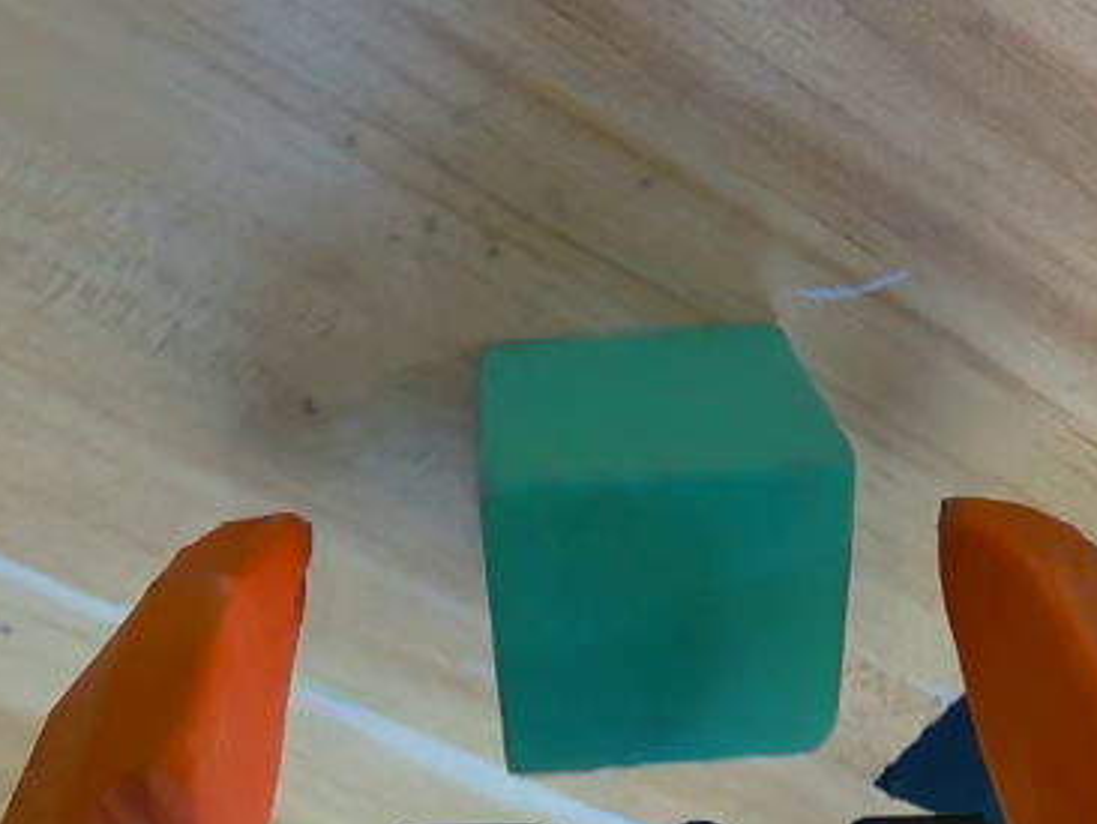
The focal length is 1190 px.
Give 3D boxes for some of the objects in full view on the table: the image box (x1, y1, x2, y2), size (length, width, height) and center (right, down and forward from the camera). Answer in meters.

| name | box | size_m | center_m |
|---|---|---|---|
| green cube | [480, 327, 854, 773] | [0.039, 0.039, 0.041] | [0.013, 0.015, 0.149] |

